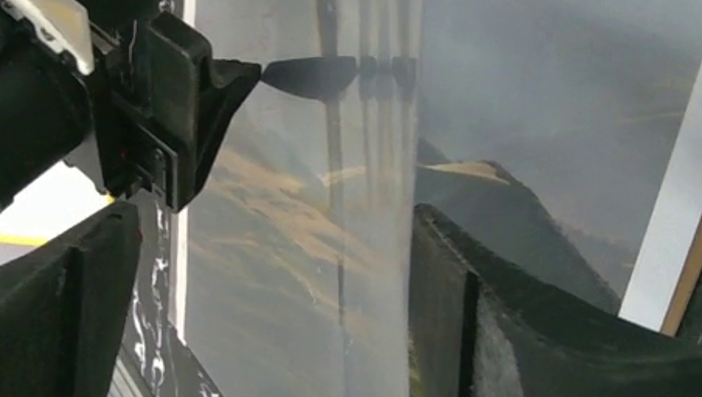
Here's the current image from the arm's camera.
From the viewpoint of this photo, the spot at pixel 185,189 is 27 centimeters away.
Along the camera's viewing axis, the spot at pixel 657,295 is 19 centimeters out.
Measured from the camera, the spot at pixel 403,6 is 25 centimeters away.
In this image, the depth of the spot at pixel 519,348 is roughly 8 centimeters.
